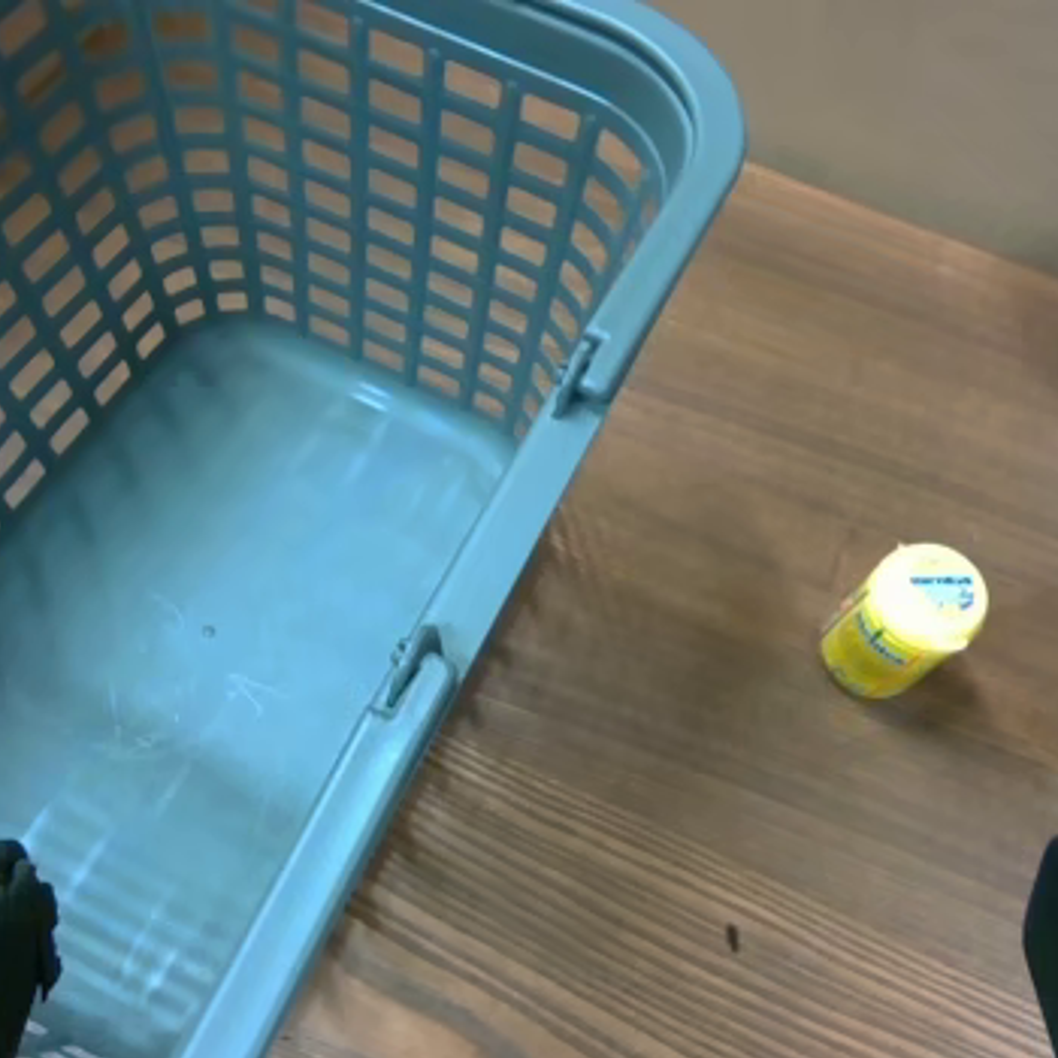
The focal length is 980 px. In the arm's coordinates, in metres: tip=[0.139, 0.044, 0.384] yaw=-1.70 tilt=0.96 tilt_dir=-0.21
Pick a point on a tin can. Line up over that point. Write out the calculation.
Tin can: at (905, 624)
Where the gripper would land: (431, 1034)
Gap right in the picture ≈ 0.217 m
Gap up in the picture ≈ 0.180 m
Picture right, in the arm's axes = (cos(yaw), sin(yaw)) = (cos(-1.70), sin(-1.70)) = (-0.129, -0.992)
Picture up, in the arm's axes = (-sin(yaw), cos(yaw)) = (0.992, -0.129)
Move = gap right × picture right + gap up × picture up = 0.217 × (-0.129, -0.992) + 0.180 × (0.992, -0.129) = (0.151, -0.238) m
New position = tip + move = (0.139, 0.044) + (0.151, -0.238) = (0.290, -0.194) m
Distance to move = √(0.151² + (-0.238)²) = 0.282 m
Lined up before the move (within 0.02 m)? 0.282 ≥ 0.02, so no
